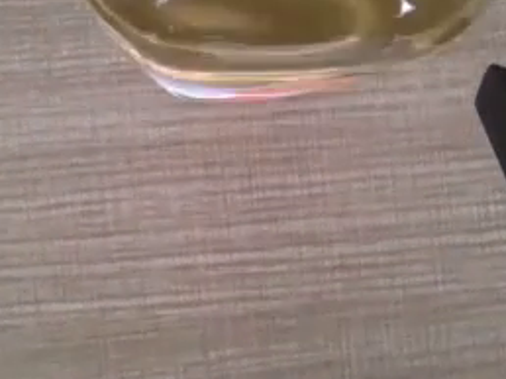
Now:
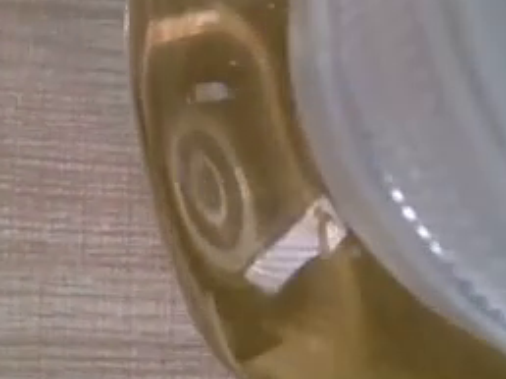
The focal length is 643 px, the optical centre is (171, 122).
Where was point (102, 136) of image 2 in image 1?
out of view
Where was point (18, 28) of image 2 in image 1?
out of view
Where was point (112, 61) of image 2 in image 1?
out of view
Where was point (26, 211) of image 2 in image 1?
out of view
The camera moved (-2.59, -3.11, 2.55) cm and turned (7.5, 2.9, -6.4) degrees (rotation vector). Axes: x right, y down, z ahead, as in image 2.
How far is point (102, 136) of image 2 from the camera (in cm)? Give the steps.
Same point in image 1: out of view, so can't triangulate
Estimated depth ≈ 19.6 cm
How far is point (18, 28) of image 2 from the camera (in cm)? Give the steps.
Same point in image 1: out of view, so can't triangulate
Estimated depth ≈ 20.1 cm
